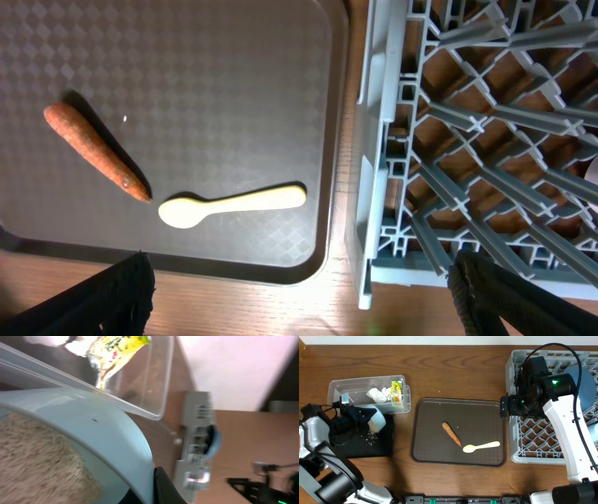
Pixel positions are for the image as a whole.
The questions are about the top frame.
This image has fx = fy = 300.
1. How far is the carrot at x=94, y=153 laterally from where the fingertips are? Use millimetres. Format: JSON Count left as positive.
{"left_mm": 196}
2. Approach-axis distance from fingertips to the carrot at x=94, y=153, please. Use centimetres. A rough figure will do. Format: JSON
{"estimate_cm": 20}
